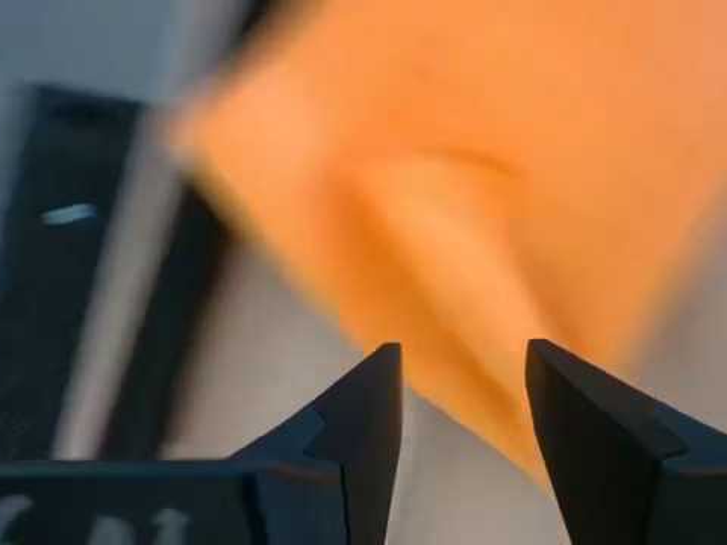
[request] Compute the distance from the fingertips to the orange towel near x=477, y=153.
[reply] 8.4 centimetres
